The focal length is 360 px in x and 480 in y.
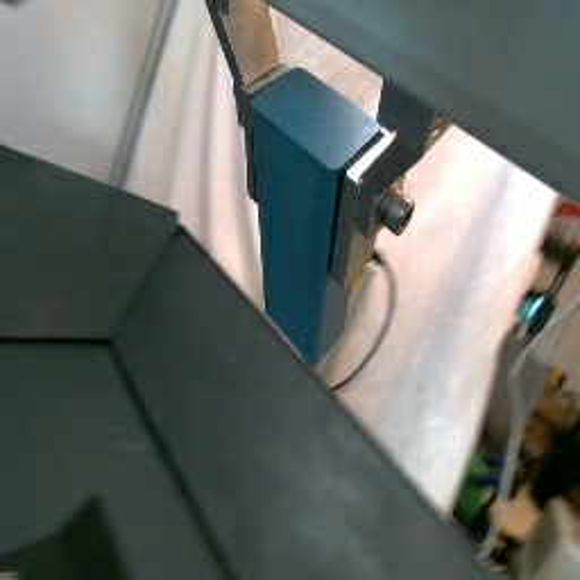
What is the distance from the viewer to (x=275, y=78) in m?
0.130

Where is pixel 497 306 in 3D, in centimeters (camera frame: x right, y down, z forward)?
(25.5, 1.3, 42.0)

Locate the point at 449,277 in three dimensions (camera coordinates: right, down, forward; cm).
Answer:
(22.7, -1.5, 48.1)

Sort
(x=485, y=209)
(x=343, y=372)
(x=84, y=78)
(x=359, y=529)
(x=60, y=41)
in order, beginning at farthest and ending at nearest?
(x=84, y=78), (x=60, y=41), (x=343, y=372), (x=485, y=209), (x=359, y=529)

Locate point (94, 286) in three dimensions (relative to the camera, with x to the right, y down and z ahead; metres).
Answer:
(-0.309, -0.007, 0.576)

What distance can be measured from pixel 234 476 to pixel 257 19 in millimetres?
411

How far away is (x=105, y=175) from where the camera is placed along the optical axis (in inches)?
39.91

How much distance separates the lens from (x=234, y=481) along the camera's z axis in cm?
44.3

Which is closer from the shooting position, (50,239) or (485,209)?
(485,209)

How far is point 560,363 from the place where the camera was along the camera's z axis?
416.9 cm

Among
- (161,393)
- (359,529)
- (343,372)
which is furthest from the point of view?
(343,372)

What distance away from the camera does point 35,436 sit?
1.309 feet

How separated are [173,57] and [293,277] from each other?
957 millimetres

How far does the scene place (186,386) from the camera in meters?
0.523

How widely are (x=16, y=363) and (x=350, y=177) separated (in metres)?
0.521

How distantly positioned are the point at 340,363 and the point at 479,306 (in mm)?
230

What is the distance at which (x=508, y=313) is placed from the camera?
16.16 inches

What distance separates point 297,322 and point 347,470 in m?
0.314

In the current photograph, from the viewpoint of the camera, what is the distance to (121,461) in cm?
43.5

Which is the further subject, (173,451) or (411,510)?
(173,451)

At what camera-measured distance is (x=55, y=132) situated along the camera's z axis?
0.885 meters

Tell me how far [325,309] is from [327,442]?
0.337 meters

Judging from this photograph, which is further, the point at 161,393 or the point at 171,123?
the point at 171,123
